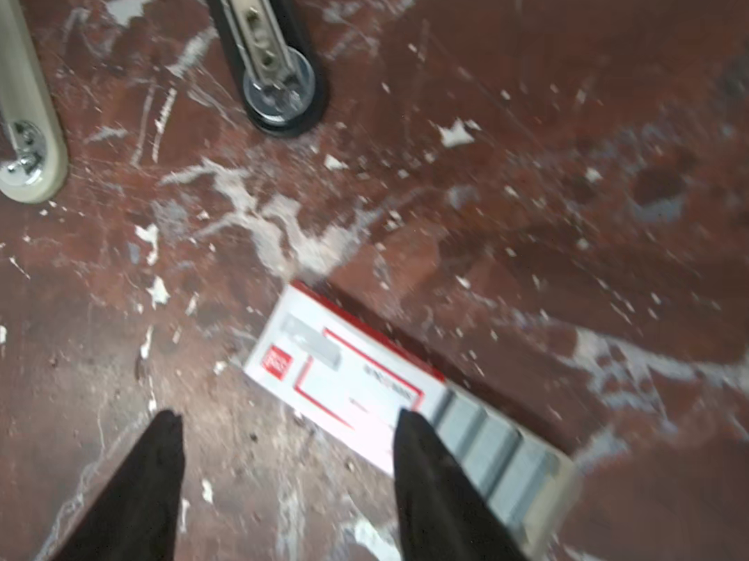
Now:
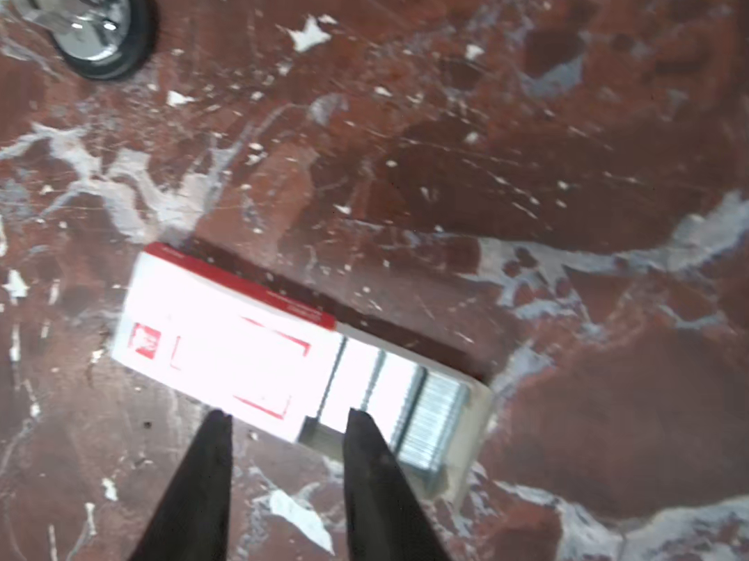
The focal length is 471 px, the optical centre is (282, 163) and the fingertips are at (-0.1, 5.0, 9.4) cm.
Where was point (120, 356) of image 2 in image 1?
[252, 372]
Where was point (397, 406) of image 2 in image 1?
[489, 460]
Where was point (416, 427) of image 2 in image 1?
[504, 485]
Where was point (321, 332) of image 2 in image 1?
[434, 383]
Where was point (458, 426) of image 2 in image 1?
[541, 491]
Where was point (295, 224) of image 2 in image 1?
[418, 286]
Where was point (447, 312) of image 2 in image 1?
[541, 387]
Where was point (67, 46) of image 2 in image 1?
[253, 102]
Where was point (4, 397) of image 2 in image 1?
[126, 388]
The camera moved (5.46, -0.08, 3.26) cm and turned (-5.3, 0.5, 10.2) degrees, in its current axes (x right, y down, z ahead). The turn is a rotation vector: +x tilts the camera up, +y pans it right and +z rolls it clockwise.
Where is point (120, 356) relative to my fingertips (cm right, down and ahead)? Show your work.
Match in image 1: (252, 372)
Lens distortion: small
Without the rotation = (252, 372) rotated by (5.3, -0.5, -10.2) degrees = (281, 324)
Disparity in x = 281 - 120 = 161 px
Pixels from centre = 281 - 282 = -1 px
Depth = (focal length * move right - pixels from centre * move ahead) / disparity = (471 * 5.46 - (-1) * 3.26) / 161 = (2571.66 - (-3.26)) / 161 = 2574.92 / 161 = 16.0 cm
Right of the camera ~ -5.5 cm
Down from the camera ~ 6.1 cm
Offset = (right, down, depth) - fingertips = (-5.5, 6.1, 16.0) - (-0.1, 5.0, 9.4) = (-5.4, 1.1, 6.6) cm
Between the fingers? no
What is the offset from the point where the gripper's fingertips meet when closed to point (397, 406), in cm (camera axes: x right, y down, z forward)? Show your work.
Match in image 1: (489, 460)
Lens distortion: small
Without the rotation = (489, 460) rotated by (5.3, -0.5, -10.2) degrees = (517, 364)
Disparity in x = 517 - 397 = 120 px
Pixels from centre = 517 - 282 = 235 px
Depth = (focal length * move right - pixels from centre * move ahead) / disparity = (471 * 5.46 - 235 * 3.26) / 120 = (2571.66 - 766.1) / 120 = 1805.56 / 120 = 15.0 cm
Right of the camera ~ 3.7 cm
Down from the camera ~ 7.2 cm
Offset = (right, down, depth) - fingertips = (3.7, 7.2, 15.0) - (-0.1, 5.0, 9.4) = (3.8, 2.2, 5.6) cm
Between the fingers? no
